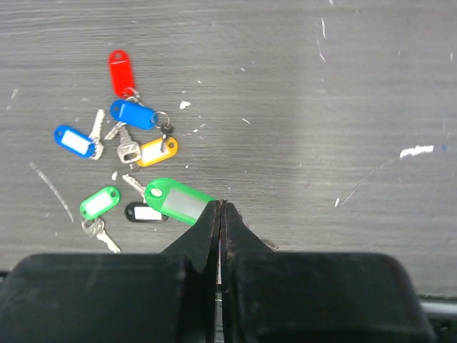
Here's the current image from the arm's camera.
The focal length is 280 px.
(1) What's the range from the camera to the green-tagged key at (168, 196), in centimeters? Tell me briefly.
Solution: The green-tagged key at (168, 196) lies at roughly 14.5 centimeters from the camera.
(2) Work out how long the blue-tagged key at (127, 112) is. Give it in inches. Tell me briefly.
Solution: Taking its longest dimension, the blue-tagged key at (127, 112) measures about 1.9 inches.
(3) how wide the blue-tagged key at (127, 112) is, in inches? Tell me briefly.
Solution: The real-world width of the blue-tagged key at (127, 112) is close to 0.9 inches.
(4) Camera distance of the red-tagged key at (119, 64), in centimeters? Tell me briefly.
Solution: In this image, the depth of the red-tagged key at (119, 64) is roughly 28.0 centimeters.
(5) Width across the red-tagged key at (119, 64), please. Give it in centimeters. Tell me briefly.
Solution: In reality, the red-tagged key at (119, 64) is 2.3 centimeters wide.
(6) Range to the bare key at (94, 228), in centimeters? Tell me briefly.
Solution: The distance from the camera to the bare key at (94, 228) is 30.5 centimeters.
